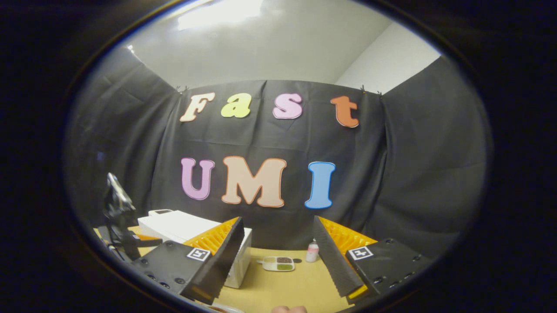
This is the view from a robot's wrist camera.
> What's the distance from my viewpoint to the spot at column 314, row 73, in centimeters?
170.0 cm
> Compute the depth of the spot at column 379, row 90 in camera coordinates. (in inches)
34.3 in
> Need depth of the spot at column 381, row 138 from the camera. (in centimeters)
79.0 cm
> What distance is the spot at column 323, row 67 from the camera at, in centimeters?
154.6 cm
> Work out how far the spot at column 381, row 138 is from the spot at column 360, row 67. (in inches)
48.2 in
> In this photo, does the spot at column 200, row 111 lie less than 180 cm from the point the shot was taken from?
yes
